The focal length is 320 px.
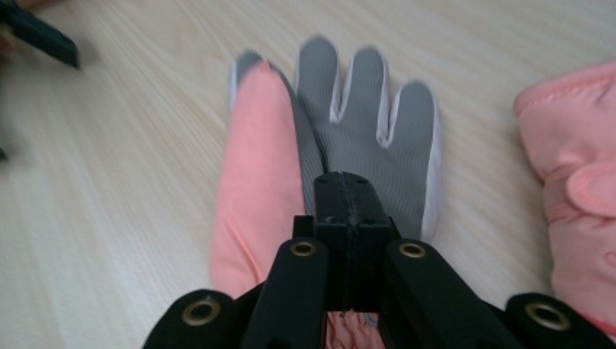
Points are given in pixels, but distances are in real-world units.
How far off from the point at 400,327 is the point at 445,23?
0.726ft

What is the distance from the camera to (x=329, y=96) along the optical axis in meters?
0.197

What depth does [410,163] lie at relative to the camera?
17.1 cm

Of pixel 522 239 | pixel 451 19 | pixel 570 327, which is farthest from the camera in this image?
pixel 451 19

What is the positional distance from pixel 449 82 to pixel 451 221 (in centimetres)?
9.2

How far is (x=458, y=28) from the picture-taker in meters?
0.217

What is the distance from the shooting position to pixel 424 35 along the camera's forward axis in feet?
0.713

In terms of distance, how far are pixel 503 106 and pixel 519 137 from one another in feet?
0.072

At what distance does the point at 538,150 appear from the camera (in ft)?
0.501

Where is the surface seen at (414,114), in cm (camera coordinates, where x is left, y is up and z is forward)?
(-6.2, 3.5, 18.4)

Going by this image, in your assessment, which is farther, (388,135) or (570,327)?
(388,135)

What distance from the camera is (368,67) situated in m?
0.201

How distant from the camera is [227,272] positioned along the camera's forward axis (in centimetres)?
13.7

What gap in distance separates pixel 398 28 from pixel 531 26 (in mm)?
87

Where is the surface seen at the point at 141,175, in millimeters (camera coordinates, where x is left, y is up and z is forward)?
(99, -1, 188)

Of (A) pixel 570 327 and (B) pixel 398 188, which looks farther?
(B) pixel 398 188

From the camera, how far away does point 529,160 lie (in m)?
0.168
